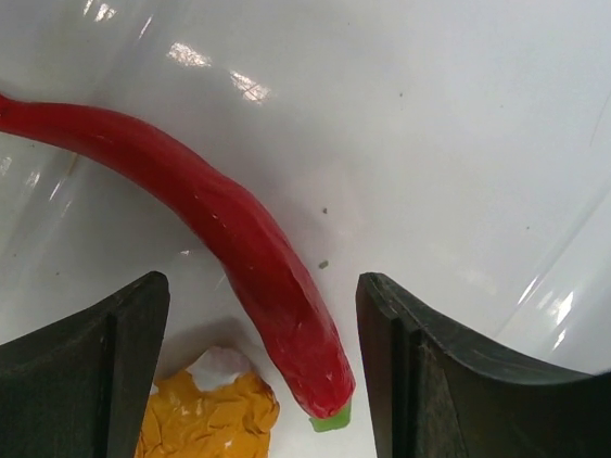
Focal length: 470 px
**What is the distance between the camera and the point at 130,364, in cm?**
Maybe 11.0 cm.

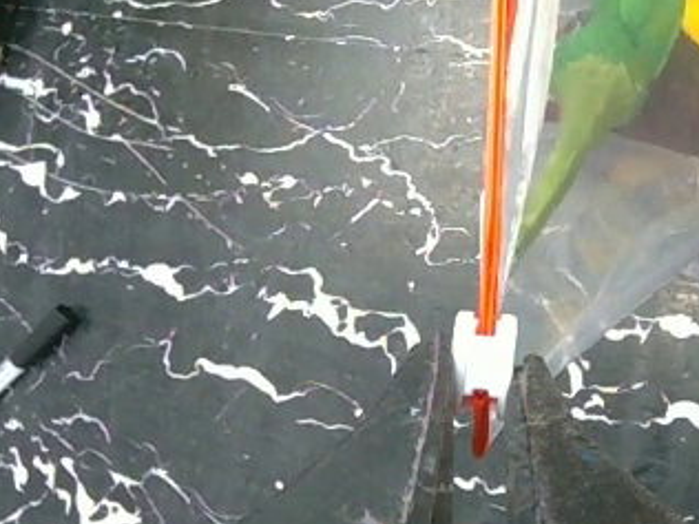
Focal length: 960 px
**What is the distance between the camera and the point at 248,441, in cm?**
Maybe 45.3 cm.

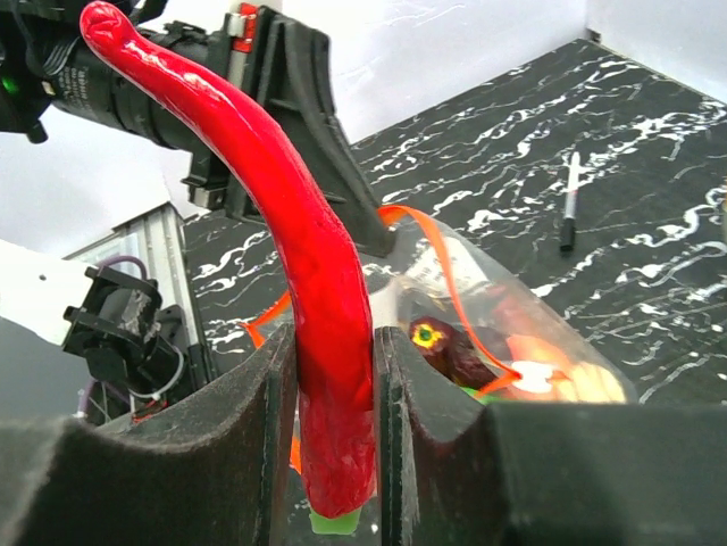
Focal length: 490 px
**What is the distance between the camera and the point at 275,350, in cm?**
Maybe 11.8 cm.

